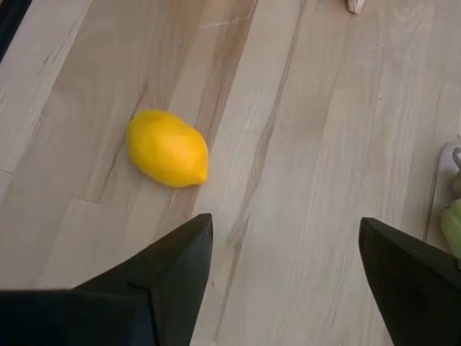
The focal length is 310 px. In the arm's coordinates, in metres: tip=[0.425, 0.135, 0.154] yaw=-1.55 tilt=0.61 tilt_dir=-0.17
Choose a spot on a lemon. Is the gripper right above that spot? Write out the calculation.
Lemon: pixel (168, 147)
Going straight down, the gripper lands at: (248, 240)
Error right in the image ≈ -0.063 m
Error up in the image ≈ 0.062 m
Image right, in the arm's axes = (cos(yaw), sin(yaw)) = (cos(-1.55), sin(-1.55)) = (0.021, -1.000)
Image up, in the arm's axes = (-sin(yaw), cos(yaw)) = (1.000, 0.021)
Move = error right · image right + error up · image up = -0.063 · (0.021, -1.000) + 0.062 · (1.000, 0.021) = (0.061, 0.064) m
Target = tip + move = (0.425, 0.135) + (0.061, 0.064) = (0.486, 0.199) m
Distance to move = √(0.061² + 0.064²) = 0.088 m
Lined up (within 0.02 m)? 0.088 ≥ 0.02, so no
